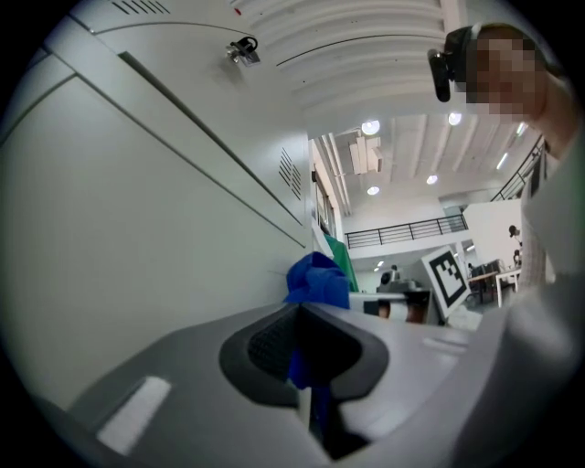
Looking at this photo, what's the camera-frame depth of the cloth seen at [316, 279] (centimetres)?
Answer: 11.3 cm
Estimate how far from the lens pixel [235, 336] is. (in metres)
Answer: 0.051 m
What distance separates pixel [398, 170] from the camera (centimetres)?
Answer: 422.3 cm
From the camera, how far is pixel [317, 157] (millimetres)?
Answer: 3662 mm
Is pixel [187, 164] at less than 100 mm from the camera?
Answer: yep
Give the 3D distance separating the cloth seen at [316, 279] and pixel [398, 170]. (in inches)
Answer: 244.4 in
